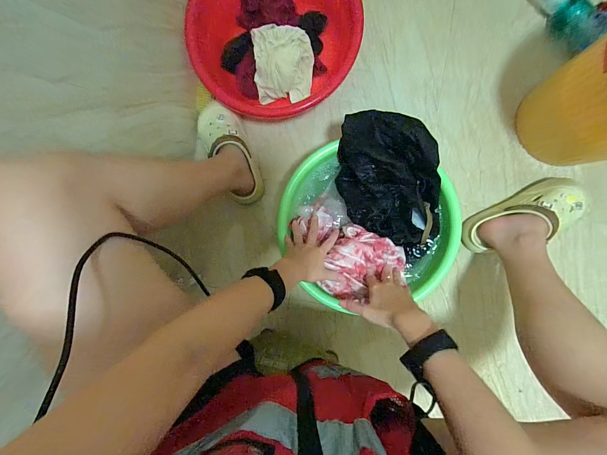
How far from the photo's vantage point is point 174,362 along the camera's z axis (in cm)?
25.2

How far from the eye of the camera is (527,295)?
0.497 m

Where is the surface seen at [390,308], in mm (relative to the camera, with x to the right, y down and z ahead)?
(133, 124, 427)

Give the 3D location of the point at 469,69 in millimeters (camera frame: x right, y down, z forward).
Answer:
(394, -376, 664)

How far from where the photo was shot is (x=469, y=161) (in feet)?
2.193

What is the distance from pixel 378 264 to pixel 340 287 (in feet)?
0.287

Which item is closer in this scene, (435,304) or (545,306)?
(545,306)

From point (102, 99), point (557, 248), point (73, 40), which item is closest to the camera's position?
point (73, 40)

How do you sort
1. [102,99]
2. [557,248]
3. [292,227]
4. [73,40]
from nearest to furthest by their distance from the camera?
[73,40]
[102,99]
[292,227]
[557,248]

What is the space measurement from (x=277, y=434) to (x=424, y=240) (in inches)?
16.83

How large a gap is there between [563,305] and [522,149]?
37.7 centimetres

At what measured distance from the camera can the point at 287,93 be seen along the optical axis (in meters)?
0.676

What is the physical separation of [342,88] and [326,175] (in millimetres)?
239

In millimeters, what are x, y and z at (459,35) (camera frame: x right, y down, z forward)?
(369, -454, 662)

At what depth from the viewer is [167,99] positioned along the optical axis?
580 millimetres

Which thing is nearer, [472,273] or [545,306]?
[545,306]

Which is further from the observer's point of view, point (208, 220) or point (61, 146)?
point (208, 220)

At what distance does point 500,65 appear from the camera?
662 millimetres

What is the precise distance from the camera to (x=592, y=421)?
0.345m

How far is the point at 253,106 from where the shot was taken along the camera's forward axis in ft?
2.209

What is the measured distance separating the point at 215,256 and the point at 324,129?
16.05 inches

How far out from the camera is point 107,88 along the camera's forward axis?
439 millimetres

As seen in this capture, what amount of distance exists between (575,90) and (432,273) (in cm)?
41.7
